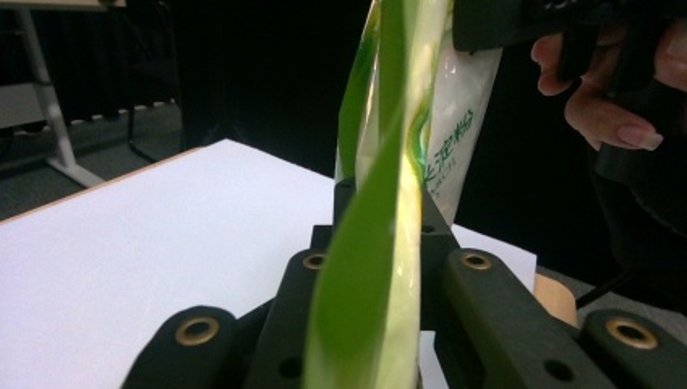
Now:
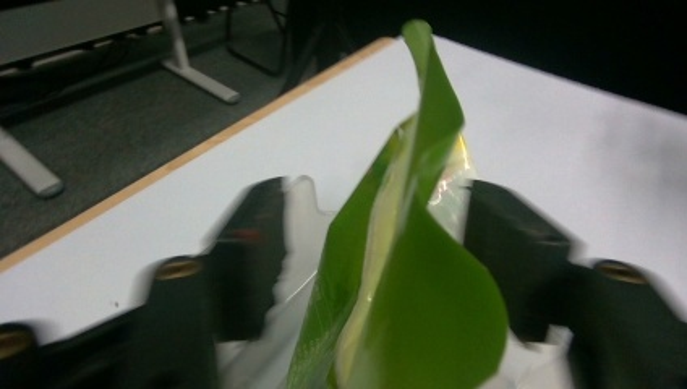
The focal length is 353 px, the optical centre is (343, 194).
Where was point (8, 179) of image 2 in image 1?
out of view
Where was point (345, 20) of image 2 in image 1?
[241, 122]
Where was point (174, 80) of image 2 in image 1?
[56, 179]
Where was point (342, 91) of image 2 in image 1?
[72, 216]
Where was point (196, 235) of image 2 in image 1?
out of view
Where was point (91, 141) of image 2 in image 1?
out of view
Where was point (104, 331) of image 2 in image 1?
on the gripper
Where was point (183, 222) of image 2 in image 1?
out of view
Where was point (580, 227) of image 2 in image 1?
out of view
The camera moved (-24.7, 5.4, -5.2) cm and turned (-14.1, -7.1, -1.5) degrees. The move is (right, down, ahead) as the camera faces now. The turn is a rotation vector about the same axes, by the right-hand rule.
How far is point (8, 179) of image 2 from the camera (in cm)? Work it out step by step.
In image 1: out of view, so can't triangulate
Depth by eye ≈ 115.7 cm
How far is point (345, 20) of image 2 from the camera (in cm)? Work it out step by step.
In image 1: (241, 122)
Lens distortion: small
With the camera's turn undone = (241, 122) rotated by (14.1, 7.1, 1.5) degrees = (284, 26)
Disparity in x = 284 - 345 = -61 px
Pixels from centre = 284 - 343 = -59 px
Depth = (focal length × move right - pixels from centre × move ahead) / disparity = (353 × (-24.7) - (-59) × (-5.2)) / (-61) = (-8719.1 - 306.8) / (-61) = -9025.9 / (-61) = 148.0 cm
